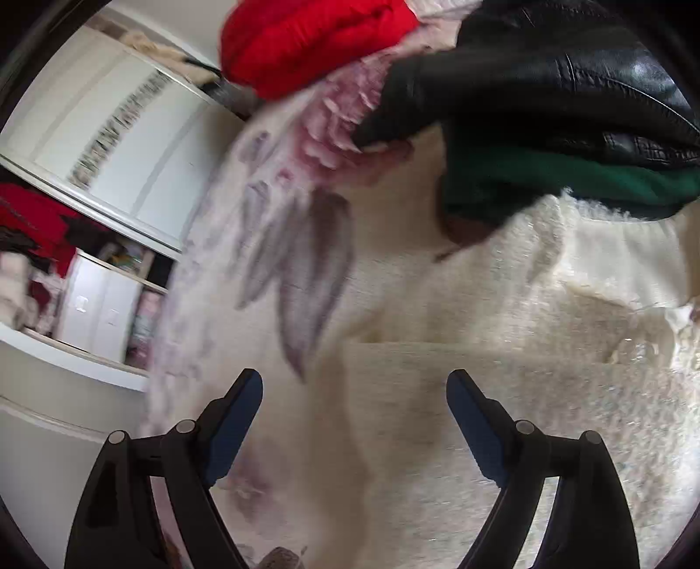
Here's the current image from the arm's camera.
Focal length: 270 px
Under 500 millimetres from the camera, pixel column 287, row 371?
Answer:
yes
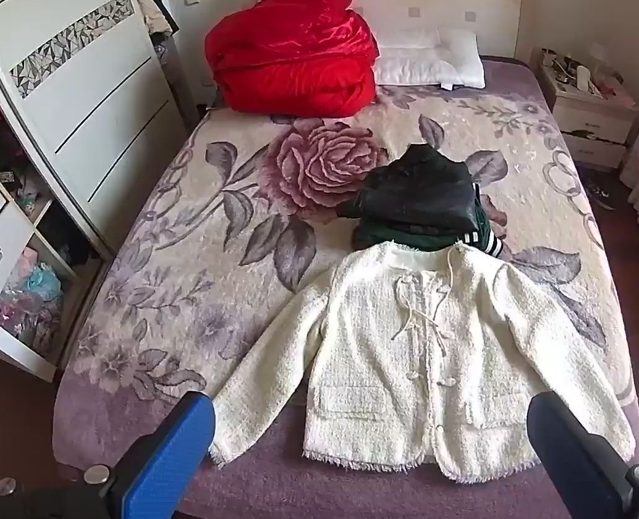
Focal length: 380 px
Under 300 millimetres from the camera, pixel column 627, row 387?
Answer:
no
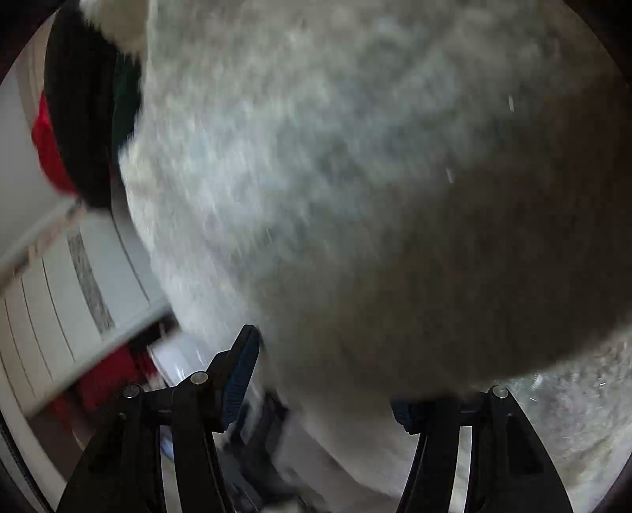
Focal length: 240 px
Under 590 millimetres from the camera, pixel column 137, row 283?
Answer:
no
